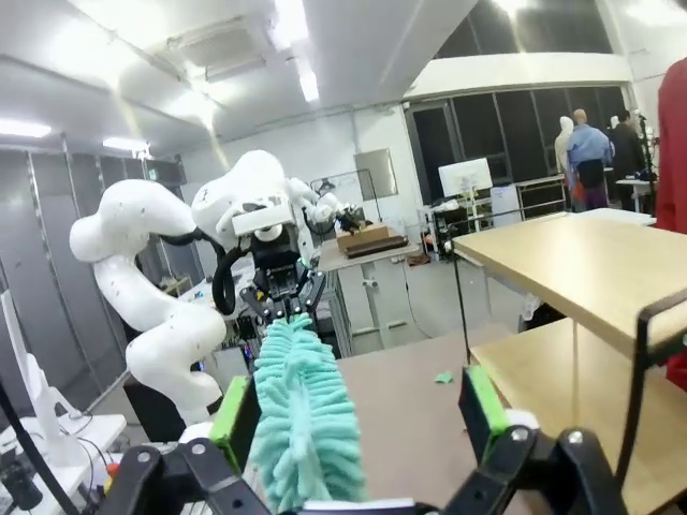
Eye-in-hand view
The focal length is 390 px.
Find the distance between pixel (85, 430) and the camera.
2.9 feet
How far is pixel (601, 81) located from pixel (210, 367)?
26.2 feet
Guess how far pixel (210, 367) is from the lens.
7.8 feet
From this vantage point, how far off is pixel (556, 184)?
21.8 feet
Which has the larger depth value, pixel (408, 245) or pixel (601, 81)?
Pixel (601, 81)
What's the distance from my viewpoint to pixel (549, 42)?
17.4 feet
